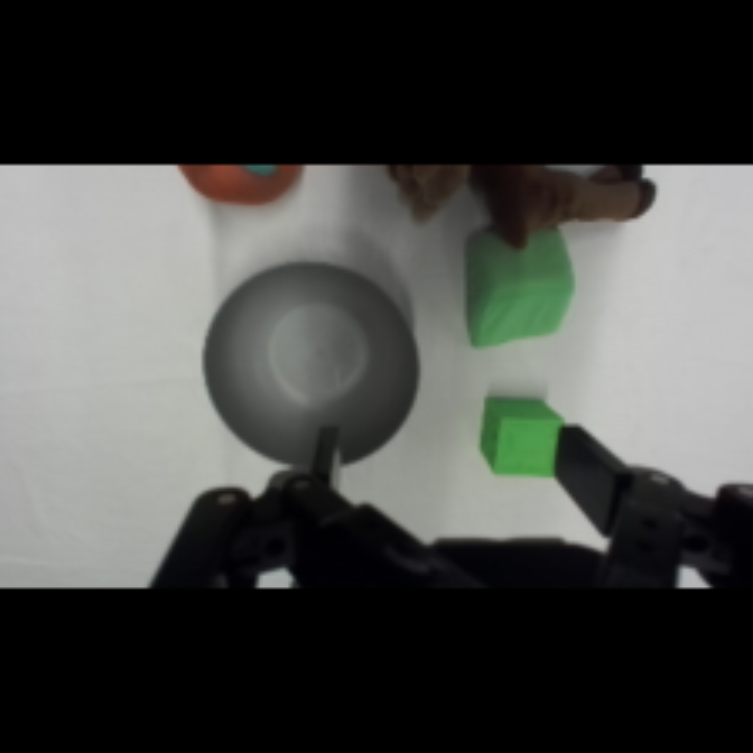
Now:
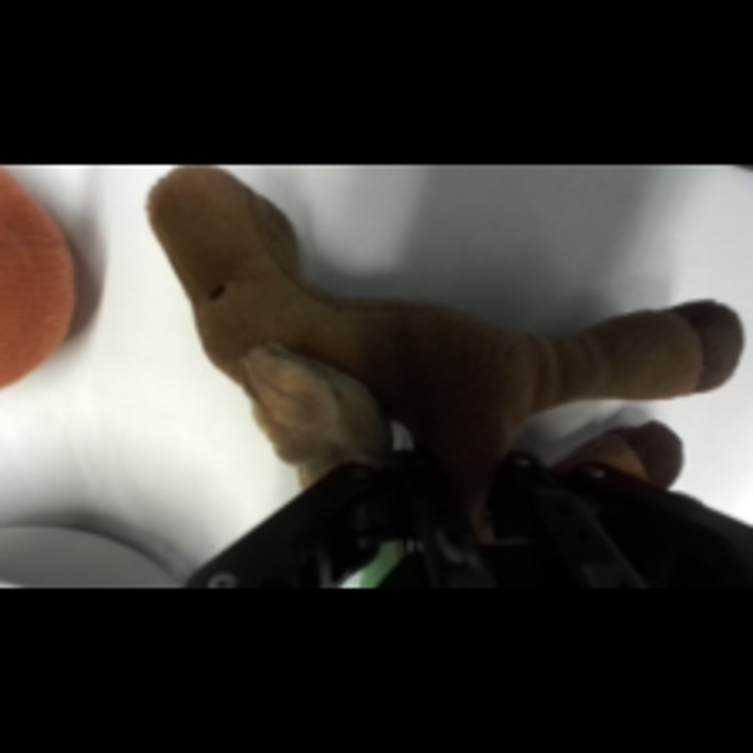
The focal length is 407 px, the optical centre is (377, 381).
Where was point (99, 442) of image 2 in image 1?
[314, 234]
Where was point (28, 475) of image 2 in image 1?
[281, 263]
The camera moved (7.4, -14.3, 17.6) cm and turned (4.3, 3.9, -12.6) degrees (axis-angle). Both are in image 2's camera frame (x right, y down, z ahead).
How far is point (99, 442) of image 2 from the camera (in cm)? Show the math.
In image 1: (314, 234)
Lens distortion: small
Without the rotation = (314, 234) rotated by (-4.3, -3.9, 12.6) degrees = (317, 253)
Disparity in x = 317 - 99 = 218 px
Pixels from centre = 317 - 377 = -60 px
Depth = (focal length · move right - pixels from centre · move ahead) / disparity = (407 · 7.4 - (-60) · 17.6) / 218 = (3011.8 - (-1056)) / 218 = 4067.8 / 218 = 18.7 cm
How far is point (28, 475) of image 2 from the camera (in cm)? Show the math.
In image 1: (281, 263)
Lens distortion: small
Without the rotation = (281, 263) rotated by (-4.3, -3.9, 12.6) degrees = (279, 273)
Disparity in x = 279 - 28 = 251 px
Pixels from centre = 279 - 377 = -98 px
Depth = (focal length · move right - pixels from centre · move ahead) / disparity = (407 · 7.4 - (-98) · 17.6) / 251 = (3011.8 - (-1724.8)) / 251 = 4736.6 / 251 = 18.9 cm
